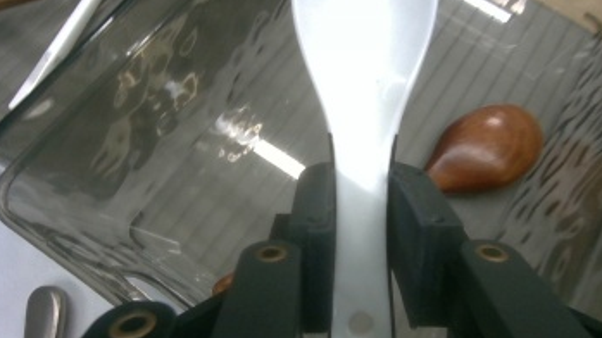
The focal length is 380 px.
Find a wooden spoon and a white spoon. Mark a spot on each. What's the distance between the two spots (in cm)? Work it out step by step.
Wooden spoon: pixel (483, 147), depth ≈ 17.9 cm
White spoon: pixel (363, 38), depth ≈ 8.2 cm
Difference in the image plane ≈ 7.0 cm
Depth difference = 17.9 - 8.2 = 9.7 cm
Total distance = sqrt(difference in the image plane^2 + depth difference^2) = sqrt(7.0^2 + 9.7^2) = 12.0 cm
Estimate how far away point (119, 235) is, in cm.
17.8
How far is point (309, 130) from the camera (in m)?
0.197
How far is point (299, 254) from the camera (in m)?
0.068
